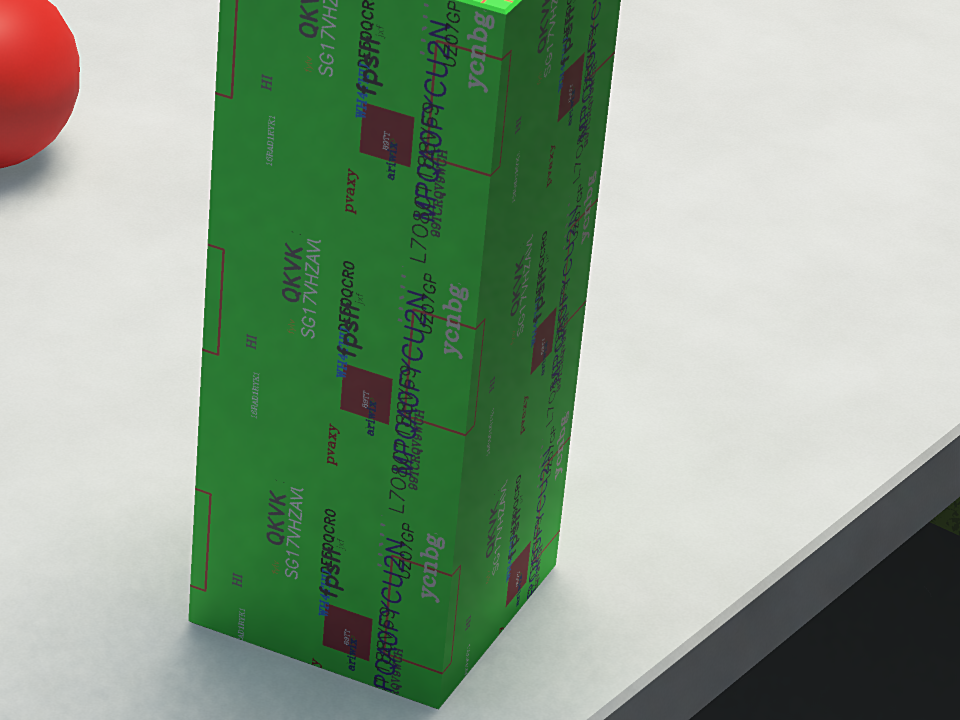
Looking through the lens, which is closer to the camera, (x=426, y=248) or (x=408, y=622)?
(x=426, y=248)

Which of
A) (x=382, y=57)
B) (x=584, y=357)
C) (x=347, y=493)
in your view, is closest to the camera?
(x=382, y=57)

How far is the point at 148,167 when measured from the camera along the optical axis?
1181mm

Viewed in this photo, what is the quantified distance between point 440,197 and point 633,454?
20.4cm

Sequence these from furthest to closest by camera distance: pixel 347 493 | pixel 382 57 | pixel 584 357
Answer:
pixel 584 357 > pixel 347 493 > pixel 382 57

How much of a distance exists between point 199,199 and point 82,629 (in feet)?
0.758

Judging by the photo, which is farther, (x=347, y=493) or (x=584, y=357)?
(x=584, y=357)

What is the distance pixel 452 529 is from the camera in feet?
3.030

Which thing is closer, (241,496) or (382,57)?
(382,57)

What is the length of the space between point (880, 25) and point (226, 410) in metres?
0.447

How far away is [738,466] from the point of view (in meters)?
1.063

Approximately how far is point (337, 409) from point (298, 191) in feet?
0.196

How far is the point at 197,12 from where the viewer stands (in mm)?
1275

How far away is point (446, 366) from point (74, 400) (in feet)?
0.641

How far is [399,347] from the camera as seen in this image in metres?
0.904

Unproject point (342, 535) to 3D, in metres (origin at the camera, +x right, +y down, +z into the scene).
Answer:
(-0.035, 0.045, 0.940)

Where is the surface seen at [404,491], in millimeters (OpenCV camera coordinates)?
(-19, 33, 925)

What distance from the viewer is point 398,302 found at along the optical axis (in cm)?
89.8

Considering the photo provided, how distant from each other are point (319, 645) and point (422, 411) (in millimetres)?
84

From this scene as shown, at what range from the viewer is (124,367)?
3.543 ft

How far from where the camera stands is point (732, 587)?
1011mm

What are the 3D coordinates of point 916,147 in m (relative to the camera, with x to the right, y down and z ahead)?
(0.146, -0.071, 1.236)

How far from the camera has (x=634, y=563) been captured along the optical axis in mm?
1017
